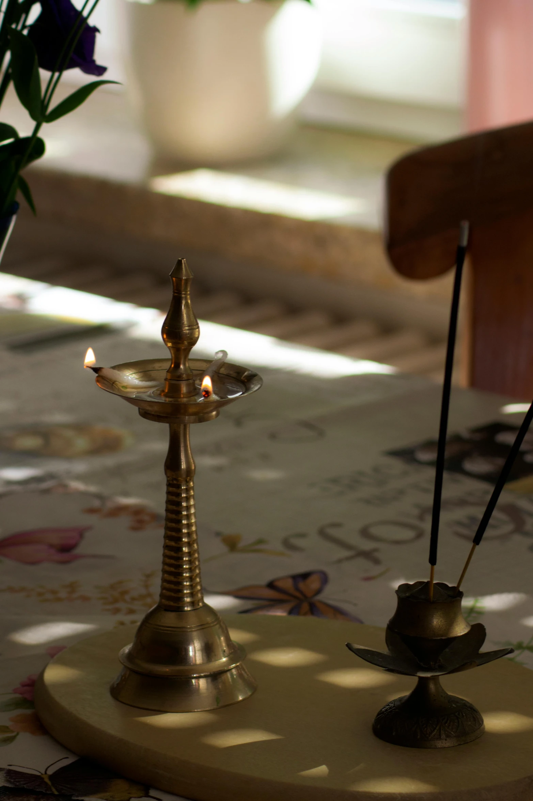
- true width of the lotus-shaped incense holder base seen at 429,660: 8 cm
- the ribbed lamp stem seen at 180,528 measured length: 9 cm
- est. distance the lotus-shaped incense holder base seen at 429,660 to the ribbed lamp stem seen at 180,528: 14 cm
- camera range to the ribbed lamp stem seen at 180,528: 80 cm
